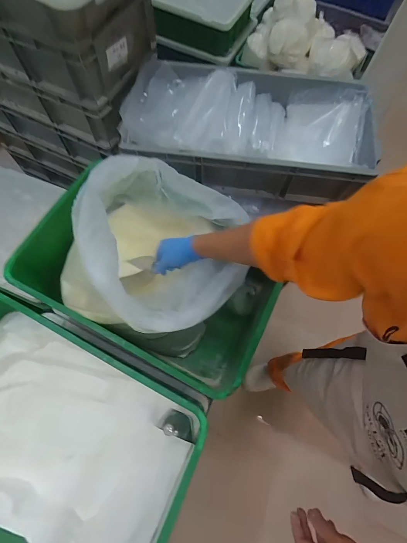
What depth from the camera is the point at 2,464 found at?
2.207ft

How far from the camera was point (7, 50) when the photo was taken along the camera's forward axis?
71.9 centimetres

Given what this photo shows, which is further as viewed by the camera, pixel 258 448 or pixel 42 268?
pixel 258 448

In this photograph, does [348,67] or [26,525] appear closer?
[26,525]

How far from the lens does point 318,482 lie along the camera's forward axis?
3.403 feet

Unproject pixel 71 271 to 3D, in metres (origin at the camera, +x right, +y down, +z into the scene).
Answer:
(-0.355, 0.001, 0.751)

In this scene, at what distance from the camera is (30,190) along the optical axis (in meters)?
1.13

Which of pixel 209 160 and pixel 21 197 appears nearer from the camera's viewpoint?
pixel 209 160

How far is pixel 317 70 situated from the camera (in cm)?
124.5

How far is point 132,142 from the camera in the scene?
2.366ft

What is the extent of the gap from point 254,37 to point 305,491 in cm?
190.6

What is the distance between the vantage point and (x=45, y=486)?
0.67 metres

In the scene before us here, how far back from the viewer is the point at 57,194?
1081 millimetres

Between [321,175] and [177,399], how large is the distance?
2.043 feet

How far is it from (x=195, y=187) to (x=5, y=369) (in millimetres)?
677

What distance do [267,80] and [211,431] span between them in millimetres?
1258

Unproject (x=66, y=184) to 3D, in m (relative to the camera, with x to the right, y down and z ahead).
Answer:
(-0.649, -0.414, 1.328)

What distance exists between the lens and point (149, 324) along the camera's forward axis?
1.577 feet

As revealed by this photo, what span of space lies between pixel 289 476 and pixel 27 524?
881 mm

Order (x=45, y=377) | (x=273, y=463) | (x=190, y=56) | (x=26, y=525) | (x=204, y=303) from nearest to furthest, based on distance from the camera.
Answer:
1. (x=204, y=303)
2. (x=26, y=525)
3. (x=45, y=377)
4. (x=273, y=463)
5. (x=190, y=56)

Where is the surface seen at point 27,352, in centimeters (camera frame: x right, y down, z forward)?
(-47.6, 21.9, 75.6)

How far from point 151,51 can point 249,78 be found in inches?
12.62

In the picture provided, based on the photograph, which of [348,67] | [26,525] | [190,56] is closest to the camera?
[26,525]
